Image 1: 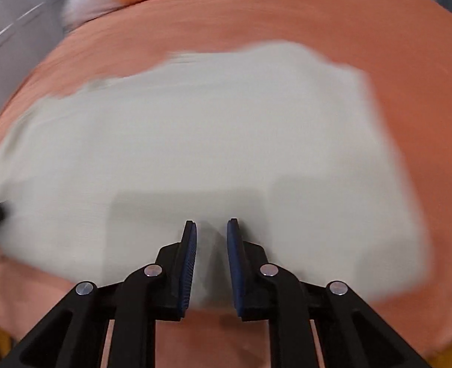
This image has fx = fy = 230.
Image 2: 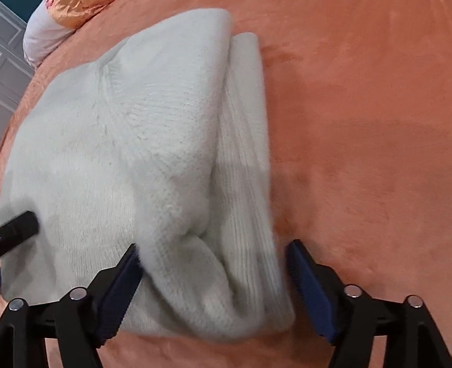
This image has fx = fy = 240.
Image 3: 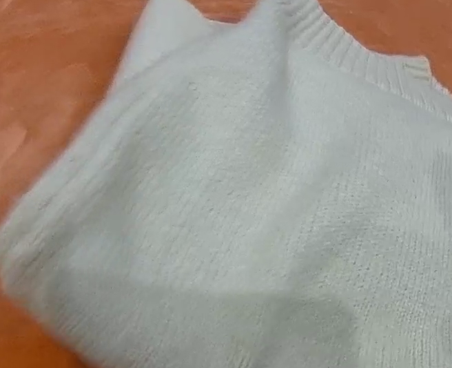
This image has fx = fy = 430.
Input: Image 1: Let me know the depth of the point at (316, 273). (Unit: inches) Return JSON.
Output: {"estimate_in": 4.7}
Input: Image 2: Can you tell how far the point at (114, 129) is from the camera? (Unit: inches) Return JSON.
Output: {"estimate_in": 5.0}
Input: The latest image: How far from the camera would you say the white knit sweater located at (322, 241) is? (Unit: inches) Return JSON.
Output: {"estimate_in": 6.2}
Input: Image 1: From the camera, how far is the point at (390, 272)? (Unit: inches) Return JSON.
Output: {"estimate_in": 4.3}
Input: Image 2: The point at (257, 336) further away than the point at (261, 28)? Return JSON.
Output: {"estimate": false}
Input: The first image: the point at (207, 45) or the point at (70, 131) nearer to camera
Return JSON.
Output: {"estimate": "point at (70, 131)"}
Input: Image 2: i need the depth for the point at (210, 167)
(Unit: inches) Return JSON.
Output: {"estimate_in": 4.5}
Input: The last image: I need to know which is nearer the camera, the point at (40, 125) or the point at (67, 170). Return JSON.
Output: {"estimate": "point at (67, 170)"}
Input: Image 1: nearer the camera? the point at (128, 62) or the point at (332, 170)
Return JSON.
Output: {"estimate": "point at (332, 170)"}
